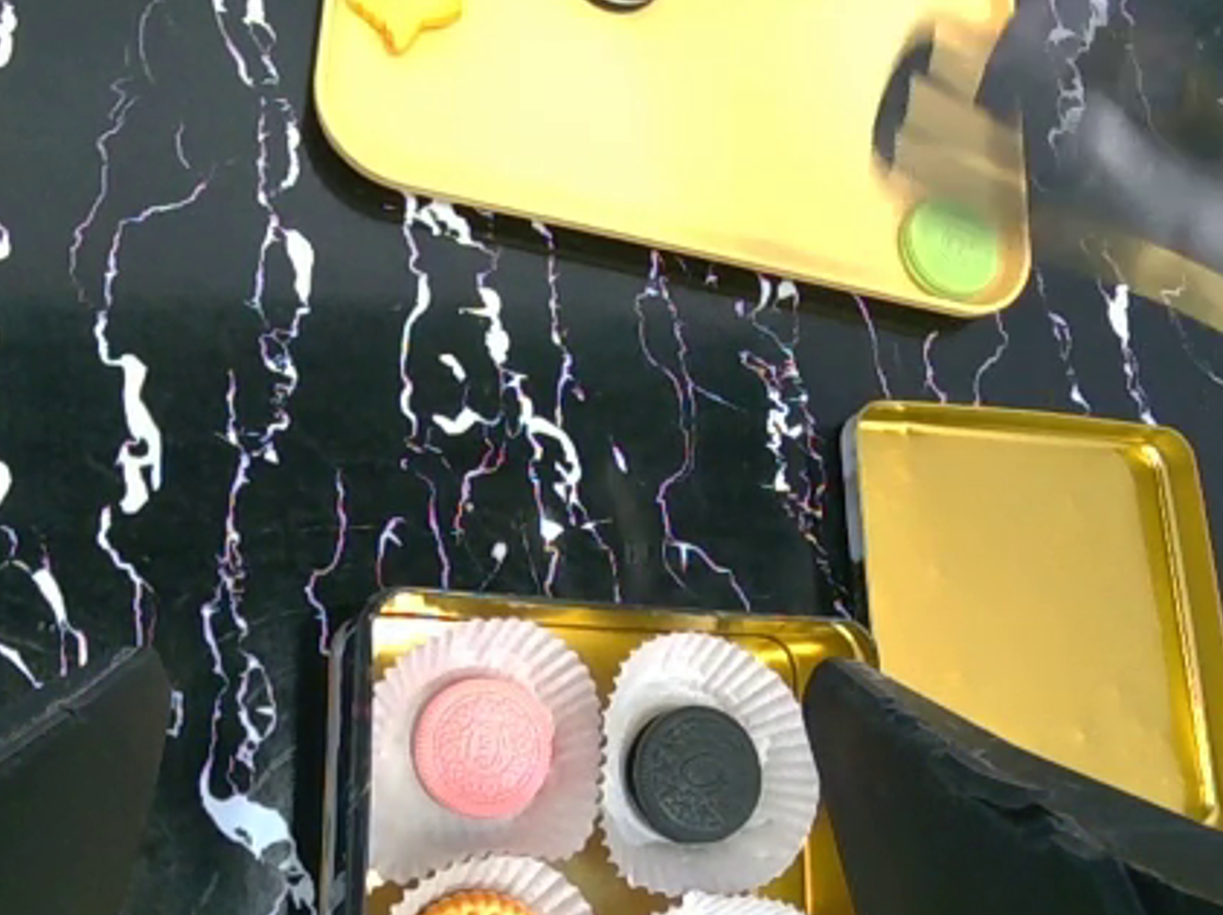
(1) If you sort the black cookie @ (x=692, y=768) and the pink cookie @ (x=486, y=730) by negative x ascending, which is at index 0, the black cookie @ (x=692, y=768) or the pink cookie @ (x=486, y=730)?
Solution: the black cookie
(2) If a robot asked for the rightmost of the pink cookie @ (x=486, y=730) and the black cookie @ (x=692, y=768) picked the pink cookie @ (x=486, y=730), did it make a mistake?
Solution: yes
